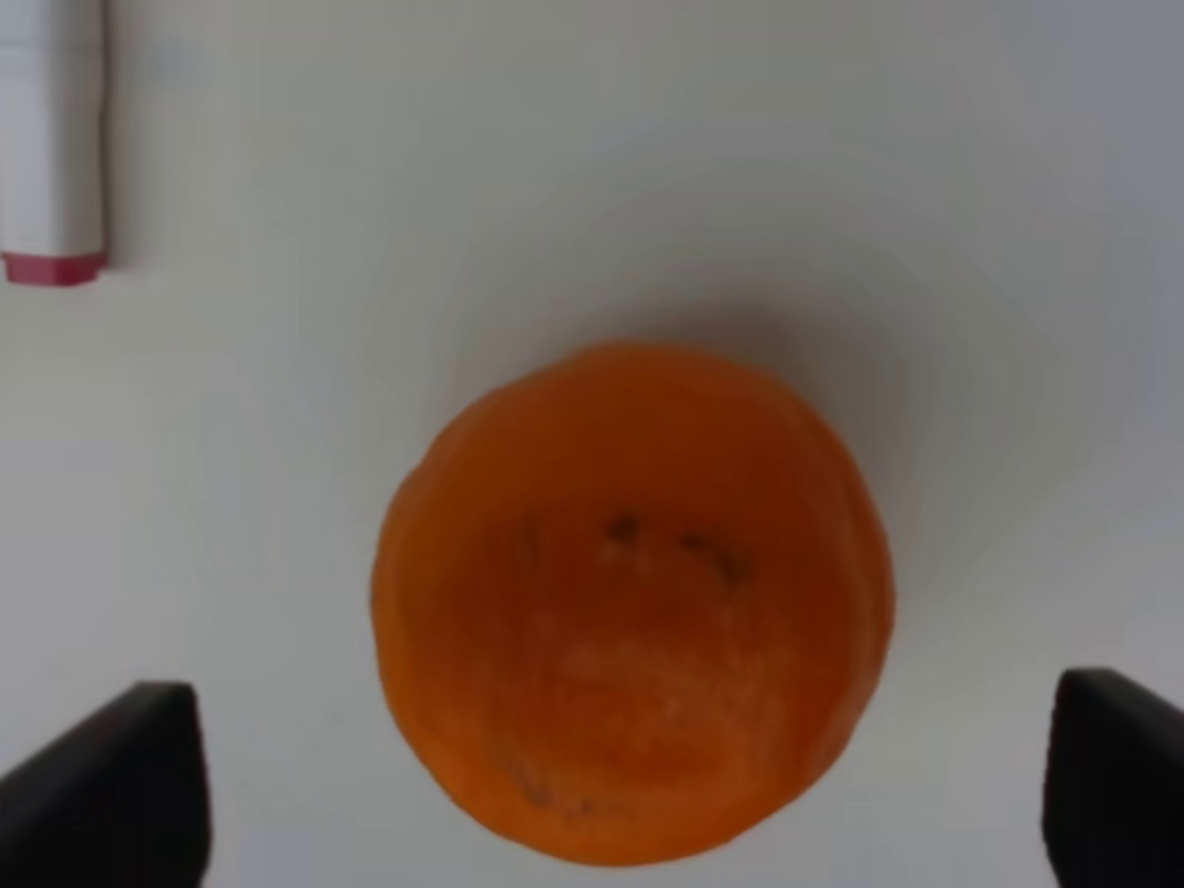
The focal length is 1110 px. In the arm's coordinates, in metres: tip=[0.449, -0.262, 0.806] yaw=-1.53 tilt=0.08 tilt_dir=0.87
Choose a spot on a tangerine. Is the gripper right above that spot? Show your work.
Tangerine: pixel (633, 600)
Where the gripper would land: (635, 613)
Error right in the image ~ 0.000 m
Error up in the image ~ 0.001 m
Image right, in the arm's axes = (cos(yaw), sin(yaw)) = (cos(-1.53), sin(-1.53)) = (0.041, -0.999)
Image up, in the arm's axes = (-sin(yaw), cos(yaw)) = (0.999, 0.041)
Move = error right * image right + error up * image up = 0.000 * (0.041, -0.999) + 0.001 * (0.999, 0.041) = (0.001, 0.000) m
New position = tip + move = (0.449, -0.262) + (0.001, 0.000) = (0.450, -0.262) m
Length of the move = sqrt(0.001**2 + 0.000**2) = 0.001 m
Lined up (within 0.02 m)? 0.001 < 0.02, so yes
